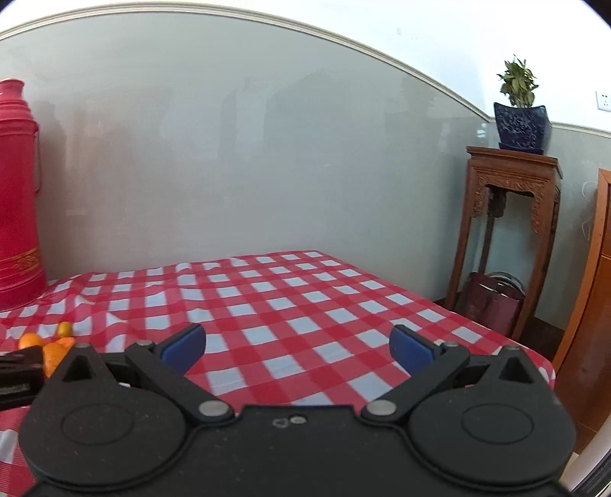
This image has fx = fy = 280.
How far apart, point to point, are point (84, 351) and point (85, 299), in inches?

14.0 inches

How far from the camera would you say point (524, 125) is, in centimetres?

60.6 centimetres

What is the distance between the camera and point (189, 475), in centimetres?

3.6 centimetres

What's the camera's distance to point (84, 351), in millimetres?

69 millimetres

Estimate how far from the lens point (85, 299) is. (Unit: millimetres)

326 millimetres

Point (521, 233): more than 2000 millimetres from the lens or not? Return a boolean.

False

